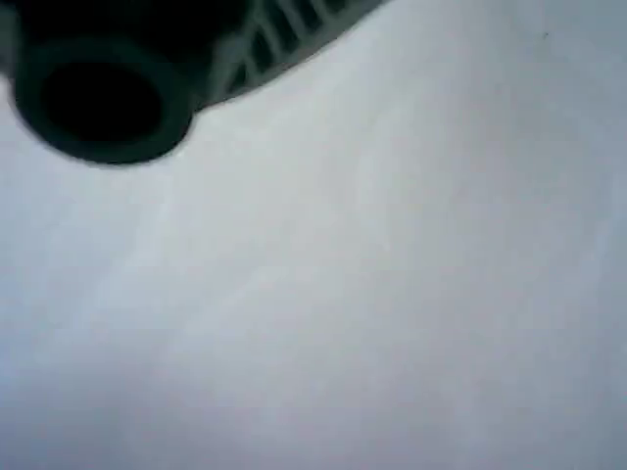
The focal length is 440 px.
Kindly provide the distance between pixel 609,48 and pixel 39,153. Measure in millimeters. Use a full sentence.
Going straight from pixel 609,48 to pixel 39,153 covers 247 mm.
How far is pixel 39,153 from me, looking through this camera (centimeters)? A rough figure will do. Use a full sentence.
The z-distance from the camera to pixel 39,153 is 19 cm.
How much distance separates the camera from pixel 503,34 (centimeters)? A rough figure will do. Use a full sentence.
Pixel 503,34 lies at roughly 18 cm from the camera.
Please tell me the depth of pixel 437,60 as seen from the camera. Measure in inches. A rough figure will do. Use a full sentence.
The camera is separated from pixel 437,60 by 7 in.
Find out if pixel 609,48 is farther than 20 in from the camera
no
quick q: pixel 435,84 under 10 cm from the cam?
no
